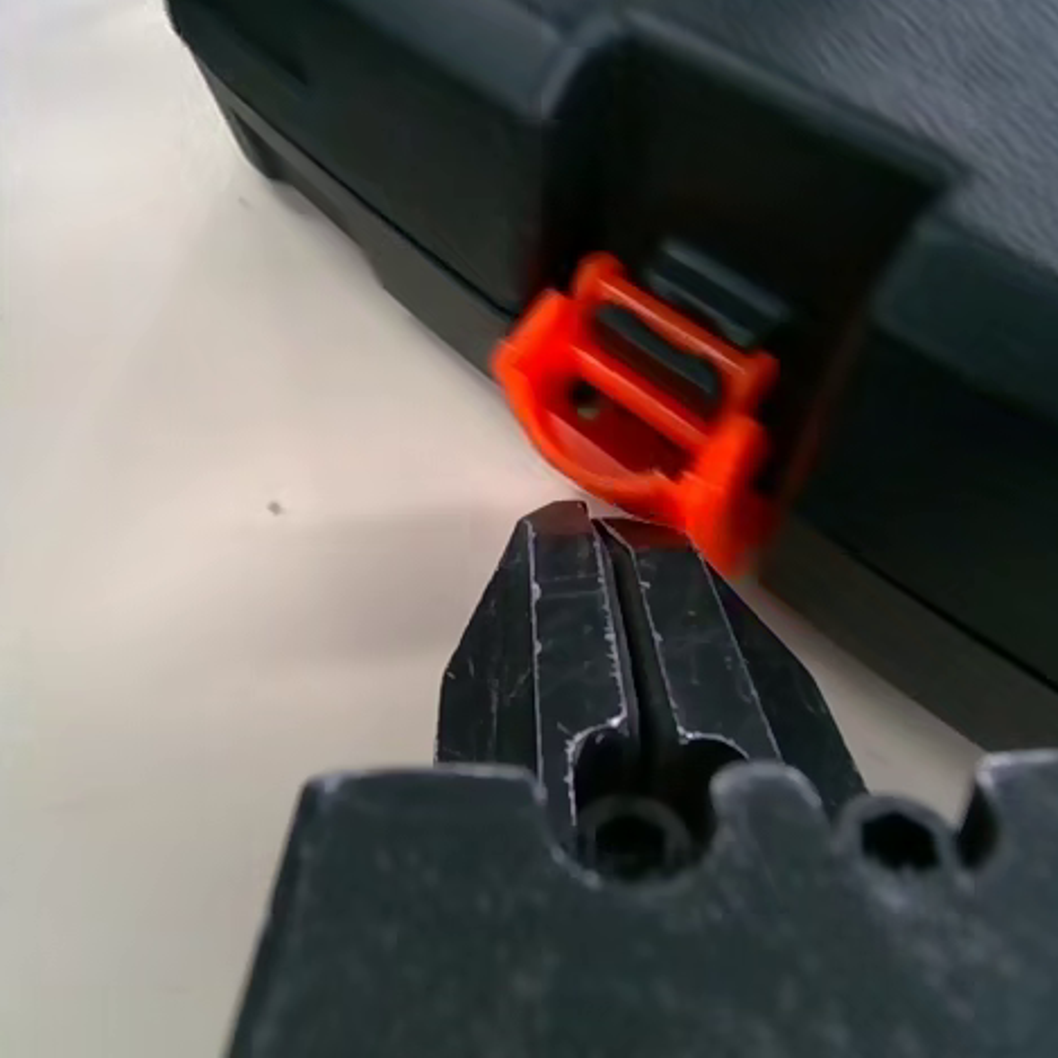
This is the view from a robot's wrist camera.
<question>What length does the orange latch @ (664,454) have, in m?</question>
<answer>I'd say 0.031 metres.</answer>
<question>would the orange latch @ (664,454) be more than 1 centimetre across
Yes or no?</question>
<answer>yes</answer>
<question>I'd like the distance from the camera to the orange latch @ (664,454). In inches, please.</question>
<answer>About 3.8 inches.</answer>
